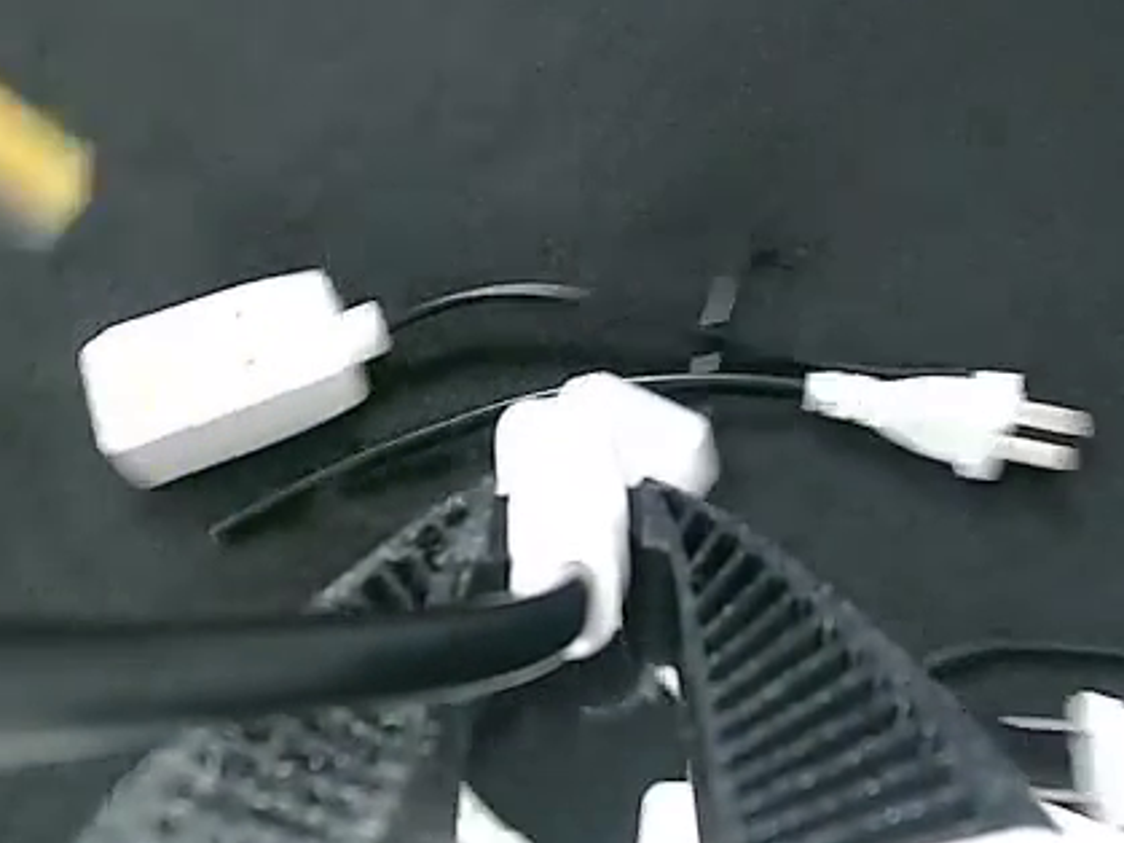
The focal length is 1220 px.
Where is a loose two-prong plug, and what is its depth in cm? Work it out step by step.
Location: (948, 417)
Opposite edges: (854, 425), (1090, 425)
Apparent size = 1090 - 854 = 236 px
Actual size: about 5.2 cm
Distance from the camera = focal length * actual size / apparent size = 1220 * 5.2 / 236 = 26.9 cm
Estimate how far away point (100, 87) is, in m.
0.306
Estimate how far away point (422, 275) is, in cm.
27.9
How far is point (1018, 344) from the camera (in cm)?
27.2
